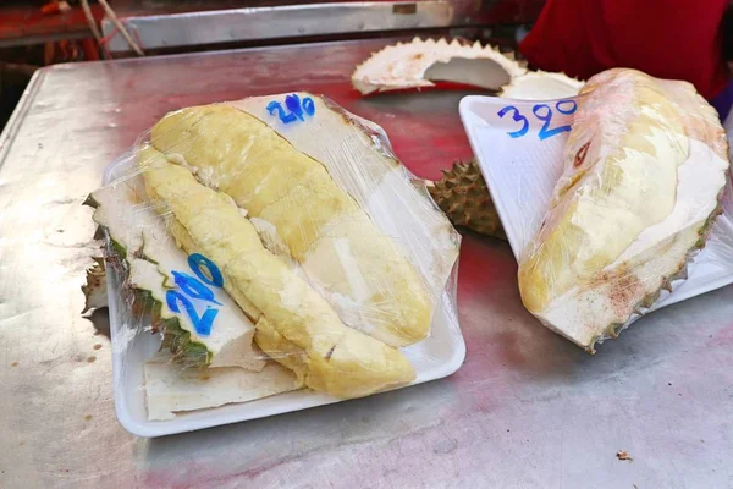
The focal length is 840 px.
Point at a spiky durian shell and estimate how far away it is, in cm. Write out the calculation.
Position in the image: (541, 86)
Endpoints: (501, 88), (584, 83)
Size in pixels = √((584 − 501)² + (88 − 83)²) = 83 px
Real size ≈ 8.1 cm
Depth = focal length × real size / size in pixels = 840 × 8.1 / 83 = 82.0 cm
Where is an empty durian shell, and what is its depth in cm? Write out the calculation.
Position in the image: (435, 66)
Endpoints: (354, 71), (521, 65)
Size in pixels = √((521 − 354)² + (71 − 65)²) = 167 px
Real size ≈ 17.7 cm
Depth = focal length × real size / size in pixels = 840 × 17.7 / 167 = 89.0 cm
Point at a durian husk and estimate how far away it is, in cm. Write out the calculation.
Position in the image: (627, 208)
Endpoints: (568, 338), (681, 83)
Size in pixels = √((681 − 568)² + (338 − 83)²) = 279 px
Real size ≈ 18.7 cm
Depth = focal length × real size / size in pixels = 840 × 18.7 / 279 = 56.3 cm
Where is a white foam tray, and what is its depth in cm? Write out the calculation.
Position in the image: (148, 344)
Endpoints: (114, 368), (463, 356)
Size in pixels = √((463 − 114)² + (368 − 356)²) = 349 px
Real size ≈ 21.5 cm
Depth = focal length × real size / size in pixels = 840 × 21.5 / 349 = 51.7 cm
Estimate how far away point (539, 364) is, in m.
0.565
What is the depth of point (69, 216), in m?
0.681
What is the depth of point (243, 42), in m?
1.069
